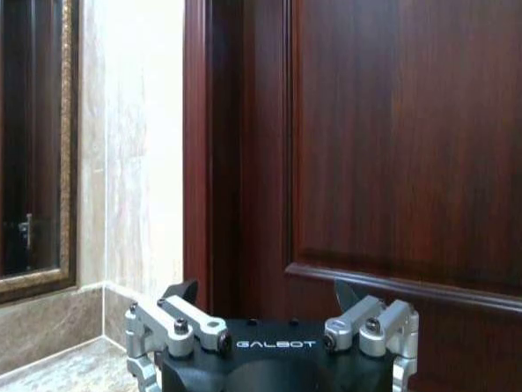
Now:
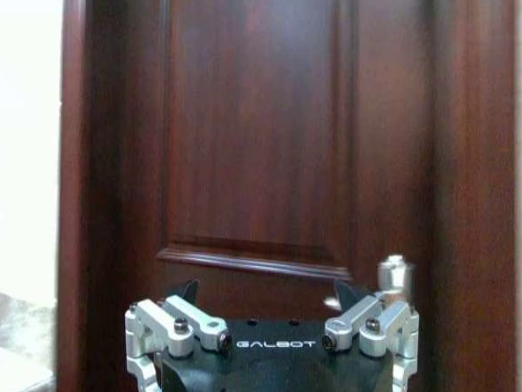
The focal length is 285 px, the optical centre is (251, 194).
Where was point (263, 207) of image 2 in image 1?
[429, 221]
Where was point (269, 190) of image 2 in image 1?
[438, 201]
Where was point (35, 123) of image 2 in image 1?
[152, 133]
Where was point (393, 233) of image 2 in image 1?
out of view
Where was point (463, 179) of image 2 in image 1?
out of view
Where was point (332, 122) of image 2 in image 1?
out of view
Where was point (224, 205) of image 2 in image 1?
[372, 218]
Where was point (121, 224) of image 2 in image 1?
[240, 235]
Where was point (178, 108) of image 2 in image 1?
[306, 107]
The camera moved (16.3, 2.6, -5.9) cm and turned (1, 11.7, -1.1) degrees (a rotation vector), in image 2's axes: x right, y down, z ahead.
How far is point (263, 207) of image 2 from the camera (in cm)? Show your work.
Same point in image 1: (429, 221)
Lens distortion: small, but non-square pixels can throw off triangulation
Depth ~ 55.6 cm
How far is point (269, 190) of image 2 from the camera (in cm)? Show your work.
Same point in image 1: (438, 201)
Lens distortion: small
Corrected for the turn = (438, 201) rotated by (-1, -11.7, 1.1) degrees = (364, 208)
Disparity in x = 364 - 269 = 95 px
Pixels from centre = 364 - 251 = 113 px
Depth = (focal length * move right - pixels from centre * move ahead) / disparity = (285 * 16.3 - 113 * (-5.9)) / 95 = (4645.5 - (-666.7)) / 95 = 5312.2 / 95 = 55.9 cm
